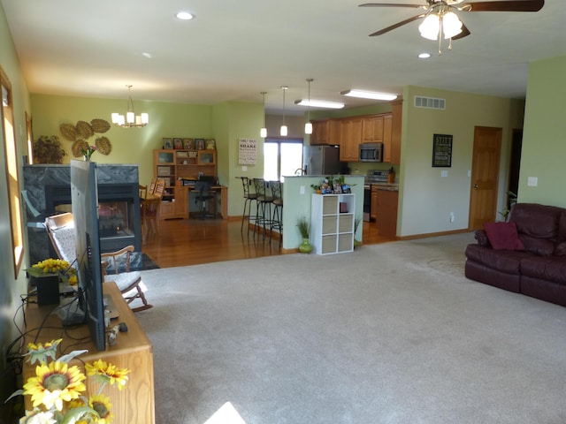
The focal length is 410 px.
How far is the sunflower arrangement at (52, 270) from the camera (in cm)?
223.8
